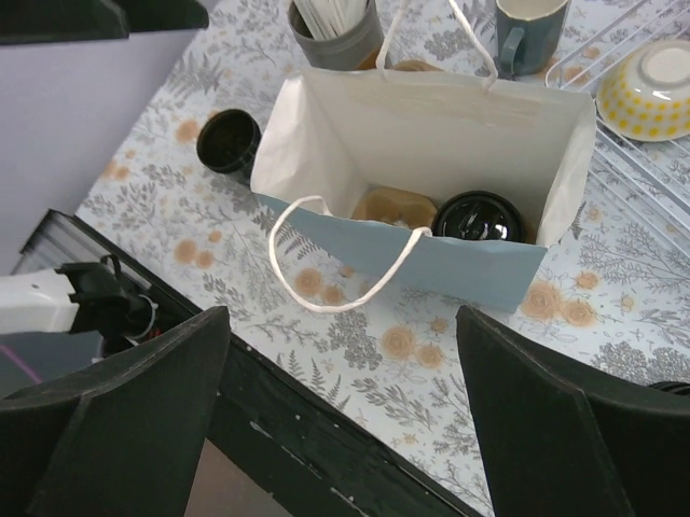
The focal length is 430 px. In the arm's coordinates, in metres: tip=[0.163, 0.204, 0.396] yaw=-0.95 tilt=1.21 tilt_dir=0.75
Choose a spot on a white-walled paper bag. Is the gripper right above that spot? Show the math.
White-walled paper bag: pixel (435, 135)
Where the gripper would land: (448, 377)
Offset right in the picture: about 0.020 m, after correcting for the viewing angle (in raw pixels, the point is left of the landing spot)
Offset up in the picture: about 0.192 m
Picture right, in the arm's axes = (cos(yaw), sin(yaw)) = (cos(-0.95), sin(-0.95)) = (0.582, -0.813)
Picture up, in the arm's axes = (-sin(yaw), cos(yaw)) = (0.813, 0.582)
Move = offset right * picture right + offset up * picture up = 0.020 * (0.582, -0.813) + 0.192 * (0.813, 0.582) = (0.168, 0.095) m
New position = tip + move = (0.163, 0.204) + (0.168, 0.095) = (0.331, 0.299) m
Distance to move = sqrt(0.168^2 + 0.095^2) = 0.193 m
Lined up (within 0.02 m)? 0.193 >= 0.02, so no
